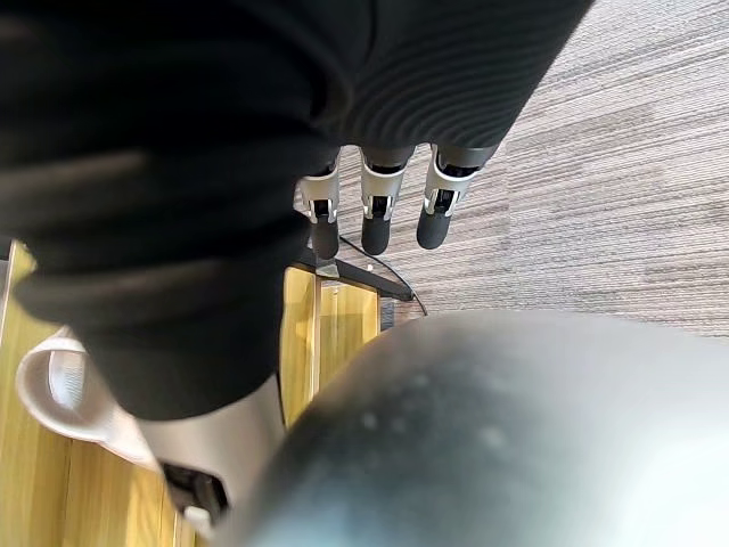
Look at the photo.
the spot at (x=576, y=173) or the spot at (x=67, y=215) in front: spot at (x=67, y=215)
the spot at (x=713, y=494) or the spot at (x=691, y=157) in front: spot at (x=713, y=494)
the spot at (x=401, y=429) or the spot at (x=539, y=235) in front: spot at (x=401, y=429)
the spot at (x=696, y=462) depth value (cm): 8.5
